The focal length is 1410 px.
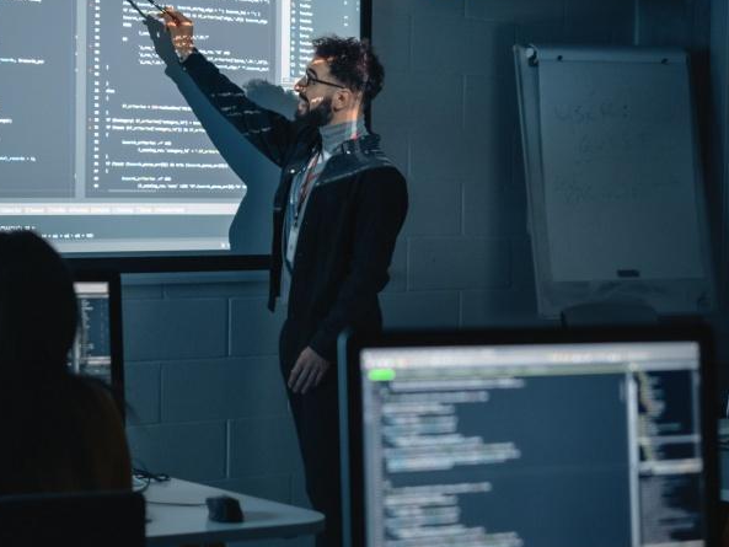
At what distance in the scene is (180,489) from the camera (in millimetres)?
2955

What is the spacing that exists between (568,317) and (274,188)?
1.25 m

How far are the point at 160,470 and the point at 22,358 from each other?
95.8 inches

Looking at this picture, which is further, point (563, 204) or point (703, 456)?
point (563, 204)

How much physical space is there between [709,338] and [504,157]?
3422 mm

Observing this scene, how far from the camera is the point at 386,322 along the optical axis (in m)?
4.87

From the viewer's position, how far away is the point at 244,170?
4.35 meters

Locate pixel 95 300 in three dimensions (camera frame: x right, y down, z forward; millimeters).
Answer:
(-539, 54, 2822)

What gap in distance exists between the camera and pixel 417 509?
1611 mm

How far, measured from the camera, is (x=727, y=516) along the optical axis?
11.1ft

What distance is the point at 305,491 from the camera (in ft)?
15.4

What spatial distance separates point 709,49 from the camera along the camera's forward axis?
535 cm

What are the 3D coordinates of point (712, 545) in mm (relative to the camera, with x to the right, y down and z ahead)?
(427, 334, 1742)

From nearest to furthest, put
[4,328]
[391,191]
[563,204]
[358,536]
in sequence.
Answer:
[358,536] < [4,328] < [391,191] < [563,204]

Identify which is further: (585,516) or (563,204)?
(563,204)

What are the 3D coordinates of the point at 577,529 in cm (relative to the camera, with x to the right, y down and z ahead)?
(25, 30, 168)

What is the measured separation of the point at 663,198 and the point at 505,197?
1.86 ft

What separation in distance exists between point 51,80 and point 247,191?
72 cm

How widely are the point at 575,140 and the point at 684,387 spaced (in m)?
3.31

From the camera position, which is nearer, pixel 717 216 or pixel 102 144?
pixel 102 144

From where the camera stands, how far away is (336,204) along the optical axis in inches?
157

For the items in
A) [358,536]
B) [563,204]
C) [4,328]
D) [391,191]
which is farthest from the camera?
[563,204]

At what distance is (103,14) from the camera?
13.3 feet
